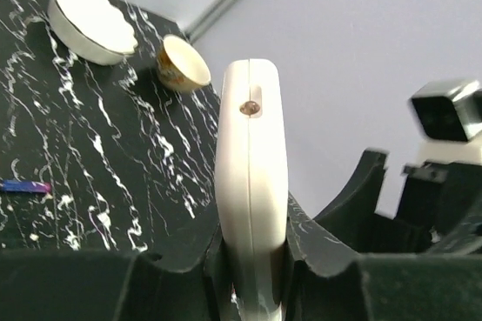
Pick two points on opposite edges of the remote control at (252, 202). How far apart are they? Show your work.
Real size ≈ 1.7 cm
Endpoints: (216, 202), (286, 202)
Size in the image = 286 − 216 = 70 px
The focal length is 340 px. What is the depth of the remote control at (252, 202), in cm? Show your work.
Depth = focal length × real size ÷ size in the image = 340 × 1.7 ÷ 70 = 8.3 cm
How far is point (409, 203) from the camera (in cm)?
26.5
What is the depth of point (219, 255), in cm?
8.5
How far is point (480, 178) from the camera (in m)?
0.21
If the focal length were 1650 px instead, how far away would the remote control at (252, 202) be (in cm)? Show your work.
Depth = focal length × real size ÷ size in the image = 1650 × 1.7 ÷ 70 = 40.1 cm
